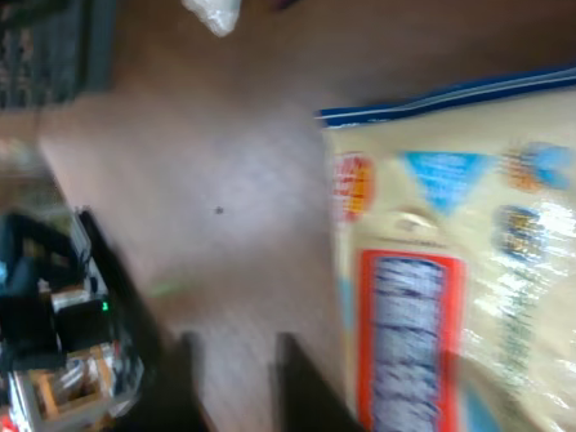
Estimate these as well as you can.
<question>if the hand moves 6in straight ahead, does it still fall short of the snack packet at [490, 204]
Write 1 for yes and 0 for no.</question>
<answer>0</answer>
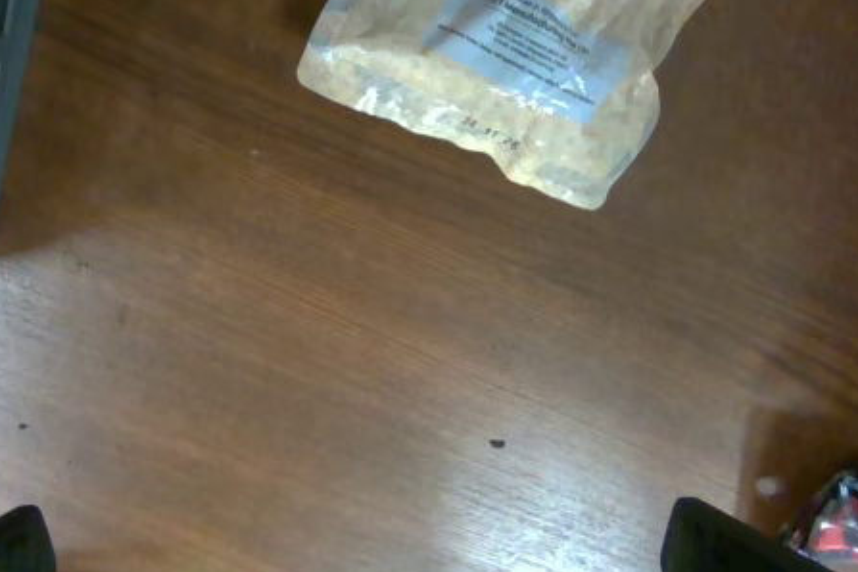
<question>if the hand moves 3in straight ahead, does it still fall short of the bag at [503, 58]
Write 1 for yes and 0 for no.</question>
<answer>1</answer>
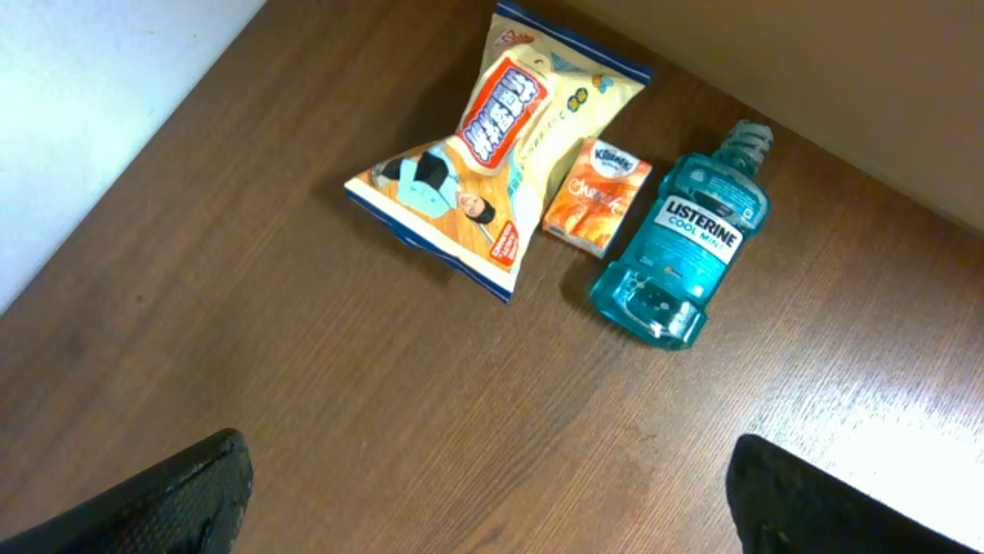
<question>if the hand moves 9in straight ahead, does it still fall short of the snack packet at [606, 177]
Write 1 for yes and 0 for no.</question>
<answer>1</answer>
